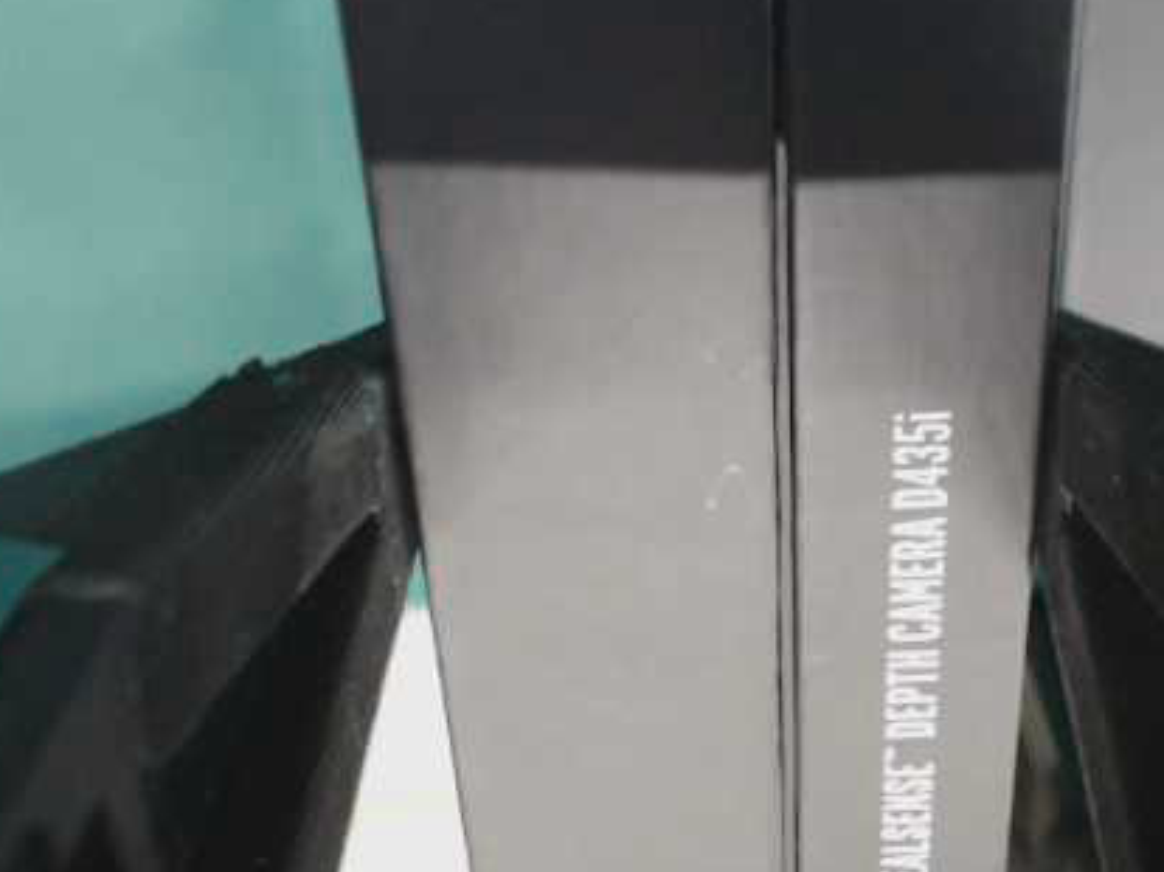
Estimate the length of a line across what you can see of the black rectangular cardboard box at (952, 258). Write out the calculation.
Actual span ~ 2.1 cm
Endpoints: (790, 252), (1051, 263)
Apparent span = sqrt((1051 - 790)**2 + (263 - 252)**2) = 261 px
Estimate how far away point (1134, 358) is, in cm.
14.3
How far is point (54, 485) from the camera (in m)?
0.11
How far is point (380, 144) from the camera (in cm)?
13.6
